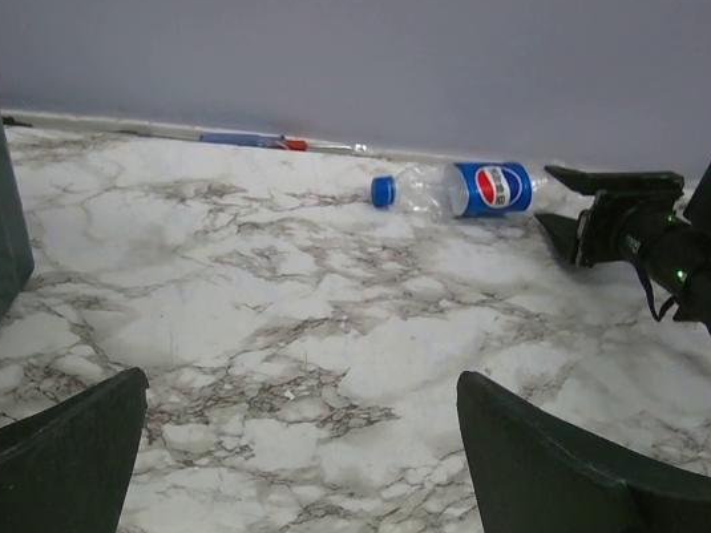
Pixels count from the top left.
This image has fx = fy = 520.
The bottle located at (460, 190) is approximately 5.6 centimeters in width.
Straight-line distance, the bottle located at (460, 190) to the blue cap located at (383, 190): 8.3 centimeters.
The estimated length of the bottle located at (460, 190) is 18.9 centimeters.
